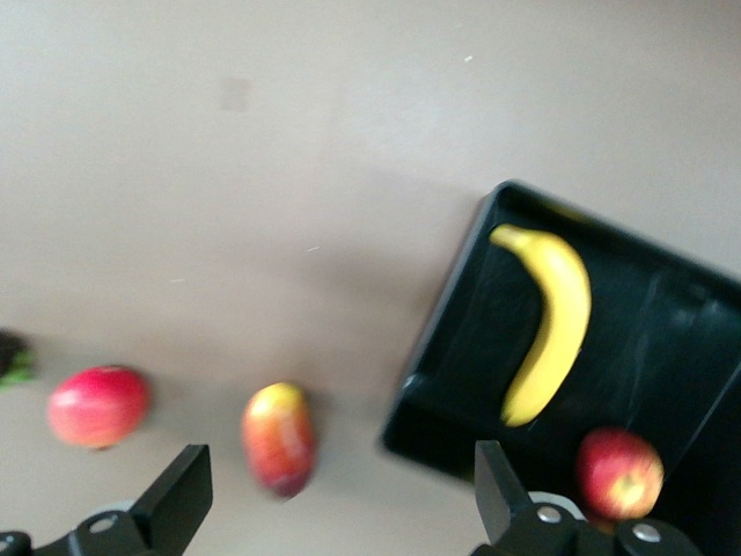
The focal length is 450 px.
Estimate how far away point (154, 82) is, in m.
0.421
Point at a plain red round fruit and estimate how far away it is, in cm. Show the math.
Location: (98, 404)
Edges: (98, 366), (98, 448)
Size in the image = 448 - 366 = 82 px
True size ≈ 7.9 cm
Distance from the camera = focal length * true size / size in the image = 450 * 7.9 / 82 = 43.4 cm
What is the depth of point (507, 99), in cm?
40.3
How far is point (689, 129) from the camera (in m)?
0.397
